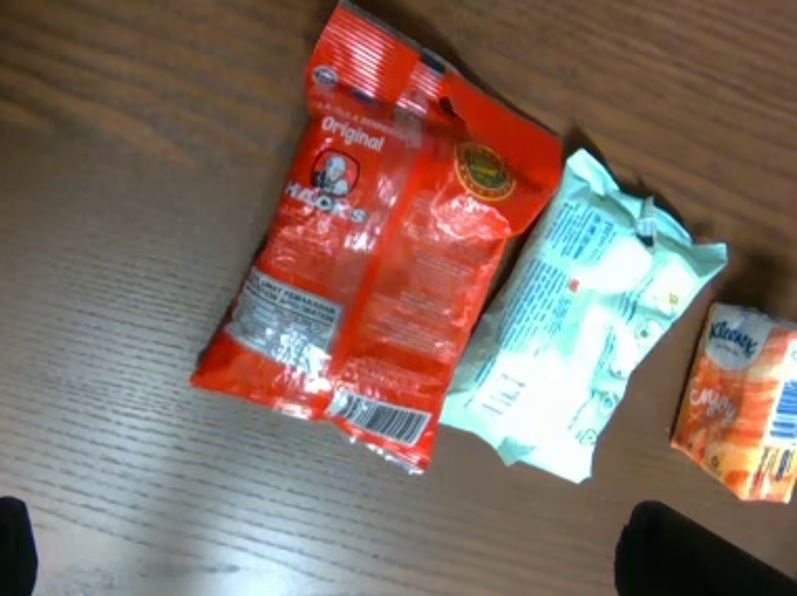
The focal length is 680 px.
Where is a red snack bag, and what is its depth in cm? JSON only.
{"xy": [425, 172], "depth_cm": 26.0}
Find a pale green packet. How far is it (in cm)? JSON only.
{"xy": [611, 274], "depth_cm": 28.3}
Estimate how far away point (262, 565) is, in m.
0.331
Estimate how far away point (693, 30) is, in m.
0.289
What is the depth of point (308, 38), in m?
0.278
